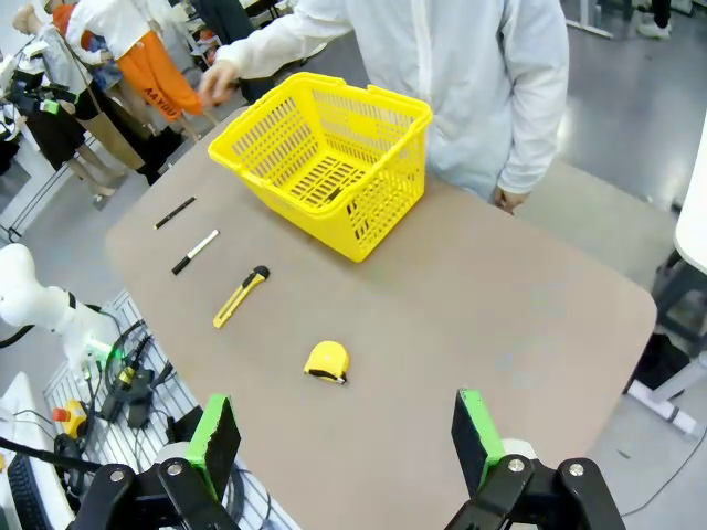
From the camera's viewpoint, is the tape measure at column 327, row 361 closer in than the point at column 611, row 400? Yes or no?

No.

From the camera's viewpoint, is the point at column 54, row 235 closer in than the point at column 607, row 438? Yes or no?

No.

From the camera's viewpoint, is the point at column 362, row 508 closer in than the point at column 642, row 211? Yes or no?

Yes.

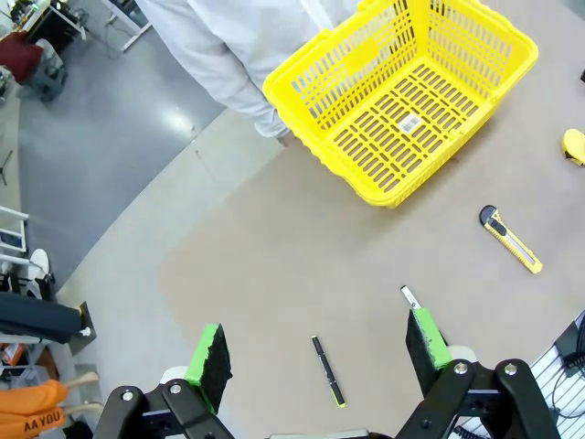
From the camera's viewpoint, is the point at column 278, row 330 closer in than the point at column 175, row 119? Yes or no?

Yes.

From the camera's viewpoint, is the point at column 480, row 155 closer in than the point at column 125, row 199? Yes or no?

Yes.

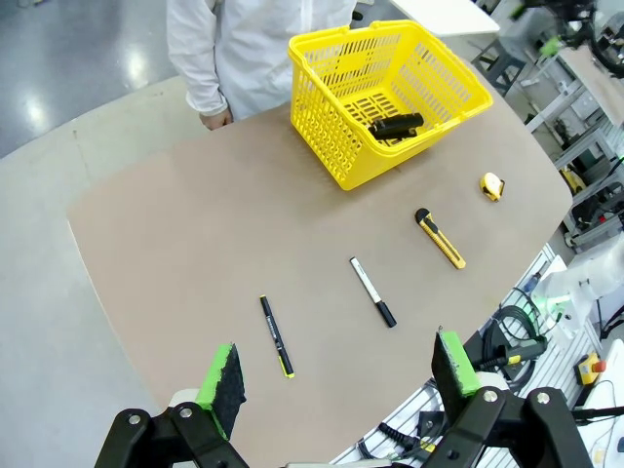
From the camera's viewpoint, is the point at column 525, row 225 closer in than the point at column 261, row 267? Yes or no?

No.

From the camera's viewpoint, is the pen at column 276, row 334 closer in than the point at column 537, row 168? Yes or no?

Yes.

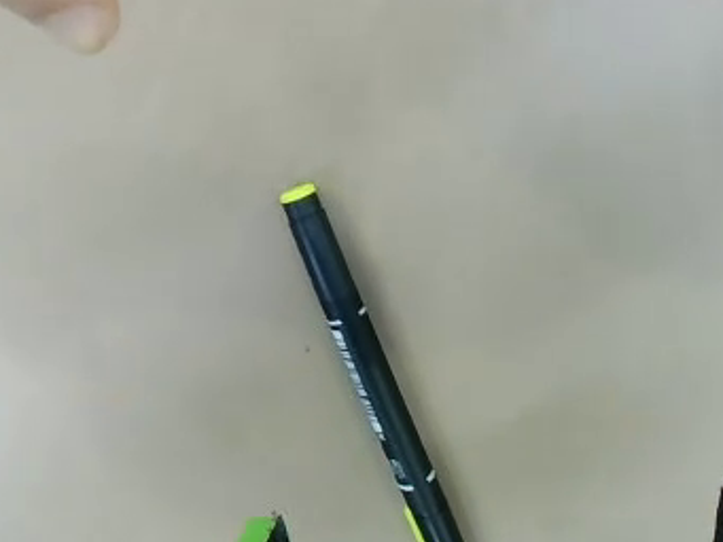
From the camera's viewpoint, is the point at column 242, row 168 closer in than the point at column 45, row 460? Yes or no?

Yes.

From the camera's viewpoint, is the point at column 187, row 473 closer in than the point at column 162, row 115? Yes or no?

No.

